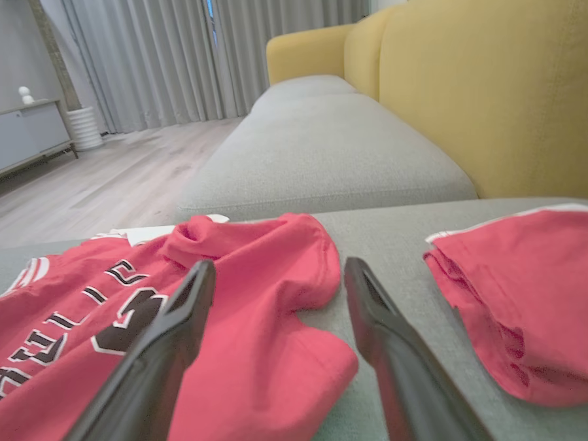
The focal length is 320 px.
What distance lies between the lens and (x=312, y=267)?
0.259 m

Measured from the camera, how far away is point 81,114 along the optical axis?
2.856 m

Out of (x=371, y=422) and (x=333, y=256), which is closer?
(x=371, y=422)

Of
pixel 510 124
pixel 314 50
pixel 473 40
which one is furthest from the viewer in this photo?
pixel 314 50

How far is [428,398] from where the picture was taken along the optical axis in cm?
5.9

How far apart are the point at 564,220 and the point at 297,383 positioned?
0.748ft

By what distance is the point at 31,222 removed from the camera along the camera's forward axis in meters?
1.512

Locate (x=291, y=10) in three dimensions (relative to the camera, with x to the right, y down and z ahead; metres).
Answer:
(-0.028, -1.994, 3.167)

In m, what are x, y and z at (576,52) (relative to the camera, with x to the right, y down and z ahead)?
(0.349, -0.208, 0.414)

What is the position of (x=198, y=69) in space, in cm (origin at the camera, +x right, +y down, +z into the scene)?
(-99.6, -157.4, 339.4)

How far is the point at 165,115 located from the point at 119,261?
372.8cm

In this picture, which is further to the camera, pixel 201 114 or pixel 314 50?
pixel 201 114

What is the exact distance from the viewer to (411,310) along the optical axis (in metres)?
0.225

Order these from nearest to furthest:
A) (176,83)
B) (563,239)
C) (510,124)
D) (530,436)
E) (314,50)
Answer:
(530,436)
(563,239)
(510,124)
(314,50)
(176,83)

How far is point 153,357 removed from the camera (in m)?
0.068

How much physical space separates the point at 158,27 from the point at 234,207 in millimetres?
3510

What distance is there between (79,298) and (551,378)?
326mm

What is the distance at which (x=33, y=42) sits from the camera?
271.3 centimetres

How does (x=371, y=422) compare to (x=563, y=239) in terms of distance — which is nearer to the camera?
(x=371, y=422)

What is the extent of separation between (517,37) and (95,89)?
159.37 inches

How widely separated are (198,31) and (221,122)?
909mm

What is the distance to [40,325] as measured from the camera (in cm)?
23.6

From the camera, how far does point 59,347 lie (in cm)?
20.0
